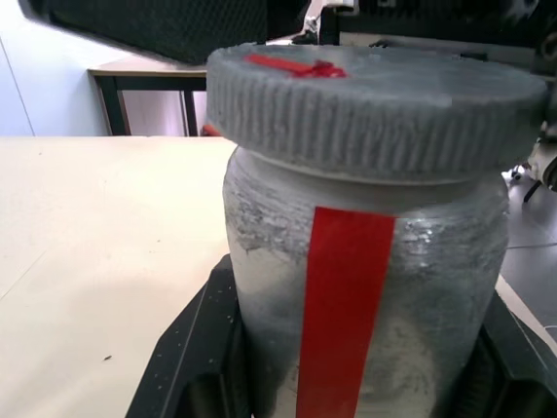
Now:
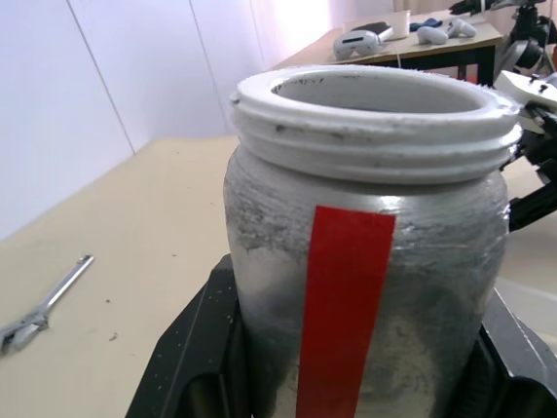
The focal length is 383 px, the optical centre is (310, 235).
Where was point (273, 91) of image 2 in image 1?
moved
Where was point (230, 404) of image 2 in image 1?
on the gripper
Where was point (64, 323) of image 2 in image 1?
out of view
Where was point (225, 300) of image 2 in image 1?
on the gripper
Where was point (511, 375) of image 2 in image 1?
on the gripper
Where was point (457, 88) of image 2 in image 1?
moved
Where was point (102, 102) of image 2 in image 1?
out of view
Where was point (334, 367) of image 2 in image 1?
on the gripper
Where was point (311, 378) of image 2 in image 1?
on the gripper
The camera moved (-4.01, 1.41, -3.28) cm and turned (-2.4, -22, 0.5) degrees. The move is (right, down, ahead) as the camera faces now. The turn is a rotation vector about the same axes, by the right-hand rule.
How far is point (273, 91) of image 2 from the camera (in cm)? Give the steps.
Same point in image 1: it moved, so can't triangulate
Depth by eye ≈ 6.4 cm
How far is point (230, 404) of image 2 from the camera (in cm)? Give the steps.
Same point in image 1: it moves with the camera, so can't triangulate
Depth by eye ≈ 6.1 cm
